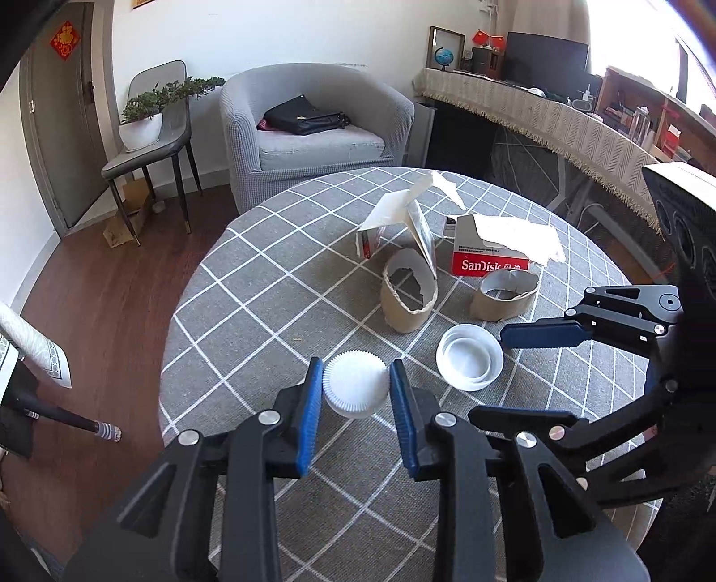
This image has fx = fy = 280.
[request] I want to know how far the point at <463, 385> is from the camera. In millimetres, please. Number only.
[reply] 138
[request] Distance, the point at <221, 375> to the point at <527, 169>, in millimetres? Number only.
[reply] 1657
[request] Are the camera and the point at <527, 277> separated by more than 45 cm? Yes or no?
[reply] No.
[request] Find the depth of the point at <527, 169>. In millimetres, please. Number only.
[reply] 1193
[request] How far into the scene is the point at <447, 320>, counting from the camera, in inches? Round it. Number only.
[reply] 7
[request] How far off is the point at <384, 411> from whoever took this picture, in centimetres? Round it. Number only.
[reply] 13
